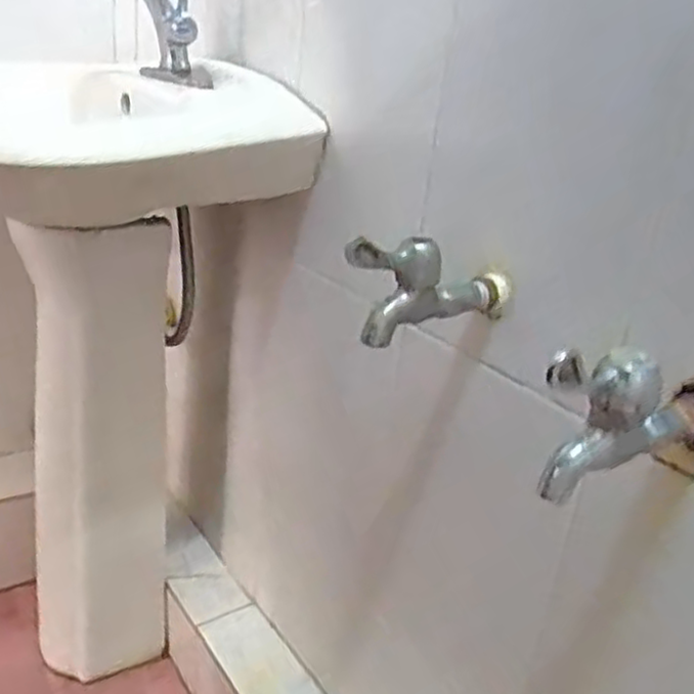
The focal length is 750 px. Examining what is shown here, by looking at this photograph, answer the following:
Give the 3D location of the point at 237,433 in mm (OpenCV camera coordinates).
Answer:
(-134, 106, 926)

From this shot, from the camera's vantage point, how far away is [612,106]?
1.488 feet

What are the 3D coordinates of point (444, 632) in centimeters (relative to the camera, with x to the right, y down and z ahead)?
(8.8, 25.7, 67.6)

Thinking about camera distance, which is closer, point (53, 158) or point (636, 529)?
point (636, 529)

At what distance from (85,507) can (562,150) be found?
26.19 inches

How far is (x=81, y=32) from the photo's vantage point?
1.00m

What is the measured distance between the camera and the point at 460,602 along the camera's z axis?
0.66 metres

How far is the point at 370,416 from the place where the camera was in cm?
71.2

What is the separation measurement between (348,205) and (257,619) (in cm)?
53.2

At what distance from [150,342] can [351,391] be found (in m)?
0.27

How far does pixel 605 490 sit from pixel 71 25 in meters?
0.89

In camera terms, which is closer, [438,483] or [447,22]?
[447,22]

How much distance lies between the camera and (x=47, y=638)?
3.214 ft

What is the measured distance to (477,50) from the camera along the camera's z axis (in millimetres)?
581

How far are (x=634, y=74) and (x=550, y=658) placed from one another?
0.43 meters

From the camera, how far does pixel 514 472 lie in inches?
22.69

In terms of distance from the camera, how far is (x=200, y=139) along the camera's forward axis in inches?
31.69

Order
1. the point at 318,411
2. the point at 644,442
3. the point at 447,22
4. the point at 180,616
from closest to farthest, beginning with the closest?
the point at 644,442 < the point at 447,22 < the point at 318,411 < the point at 180,616

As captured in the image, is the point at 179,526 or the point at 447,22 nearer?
the point at 447,22

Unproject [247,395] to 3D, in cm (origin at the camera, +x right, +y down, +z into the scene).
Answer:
(-11.7, 5.7, 88.9)

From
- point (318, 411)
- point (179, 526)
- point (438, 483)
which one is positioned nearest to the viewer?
point (438, 483)

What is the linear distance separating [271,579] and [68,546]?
24.5 cm

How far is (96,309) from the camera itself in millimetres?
841
